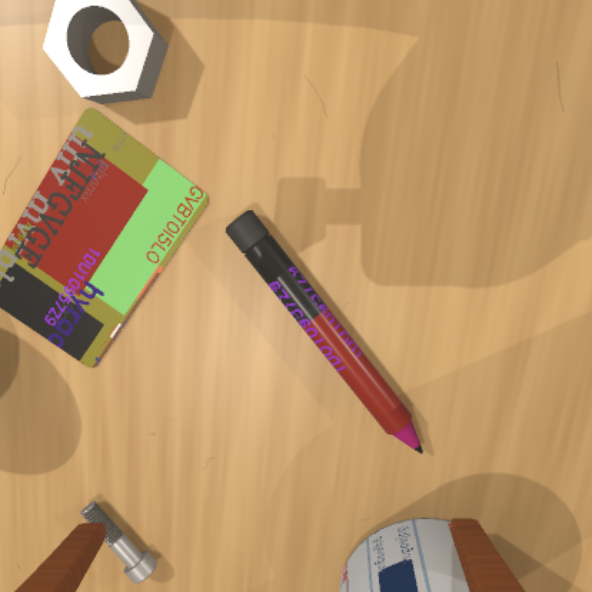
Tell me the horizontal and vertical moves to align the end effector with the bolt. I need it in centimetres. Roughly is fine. left: 8 centimeters, down: 9 centimeters
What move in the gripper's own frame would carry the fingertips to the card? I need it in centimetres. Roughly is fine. left: 8 centimeters, up: 4 centimeters, forward: 13 centimeters
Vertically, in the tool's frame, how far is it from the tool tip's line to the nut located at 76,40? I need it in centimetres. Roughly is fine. up: 11 centimeters
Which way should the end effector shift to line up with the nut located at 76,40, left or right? left
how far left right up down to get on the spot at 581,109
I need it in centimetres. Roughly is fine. right: 10 centimeters, up: 9 centimeters
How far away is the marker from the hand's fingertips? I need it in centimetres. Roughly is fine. 11 centimeters
